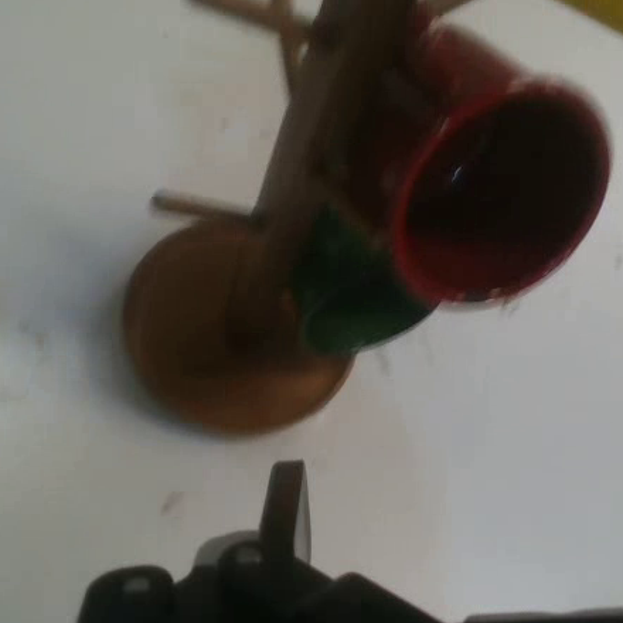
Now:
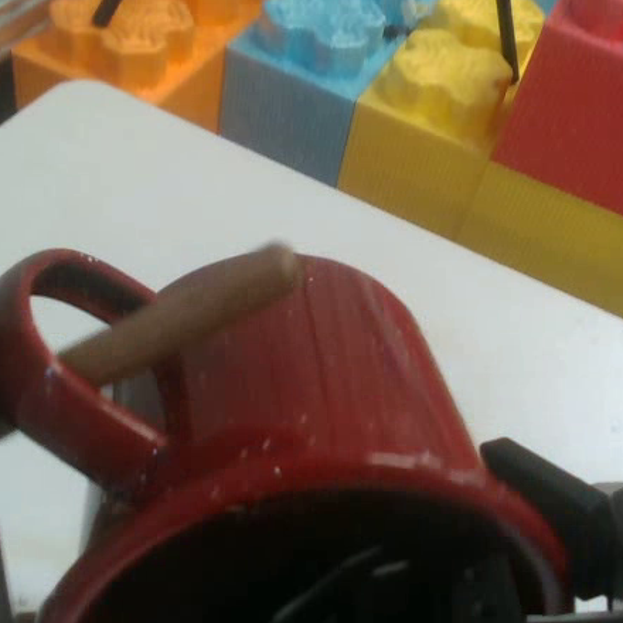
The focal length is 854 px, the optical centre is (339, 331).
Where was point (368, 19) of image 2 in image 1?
out of view
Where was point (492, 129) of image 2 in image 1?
out of view
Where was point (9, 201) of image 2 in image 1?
out of view
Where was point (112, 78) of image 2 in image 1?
out of view
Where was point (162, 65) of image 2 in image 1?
out of view
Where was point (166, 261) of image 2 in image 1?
out of view
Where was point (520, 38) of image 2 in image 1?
out of view
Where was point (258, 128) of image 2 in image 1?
out of view
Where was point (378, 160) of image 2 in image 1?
out of view
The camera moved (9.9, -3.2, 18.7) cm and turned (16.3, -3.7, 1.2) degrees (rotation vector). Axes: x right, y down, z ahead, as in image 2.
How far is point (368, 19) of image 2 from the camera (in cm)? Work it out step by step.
Same point in image 1: out of view, so can't triangulate
Depth by eye ≈ 92.2 cm
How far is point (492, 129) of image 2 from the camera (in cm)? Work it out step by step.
Same point in image 1: out of view, so can't triangulate
Depth by eye ≈ 88.4 cm
